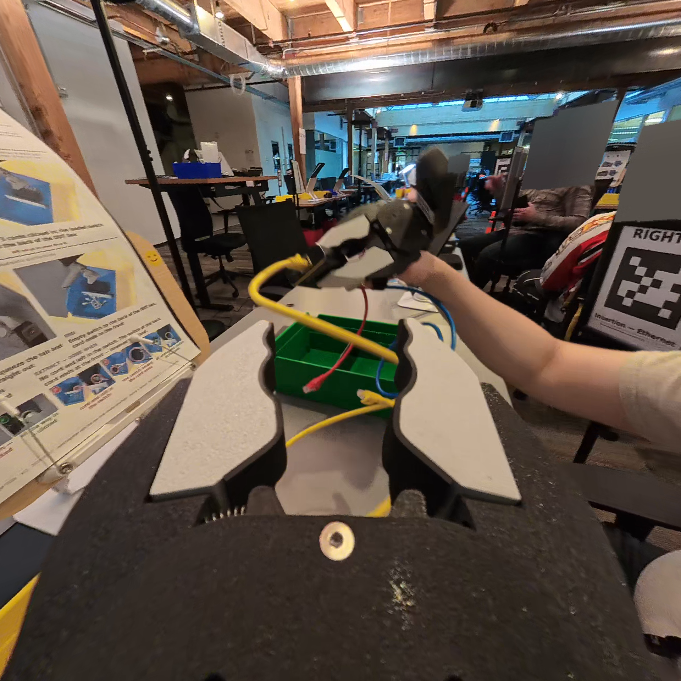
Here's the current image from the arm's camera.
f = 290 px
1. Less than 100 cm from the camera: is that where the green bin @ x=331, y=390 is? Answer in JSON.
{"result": true}
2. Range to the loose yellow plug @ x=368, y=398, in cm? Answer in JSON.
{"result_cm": 44.7}
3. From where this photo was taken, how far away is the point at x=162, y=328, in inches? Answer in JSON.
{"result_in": 17.4}
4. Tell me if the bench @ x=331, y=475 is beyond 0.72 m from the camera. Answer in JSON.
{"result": false}
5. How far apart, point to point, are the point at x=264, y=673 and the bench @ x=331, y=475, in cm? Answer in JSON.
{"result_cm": 44.1}
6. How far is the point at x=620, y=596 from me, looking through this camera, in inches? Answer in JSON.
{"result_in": 1.8}
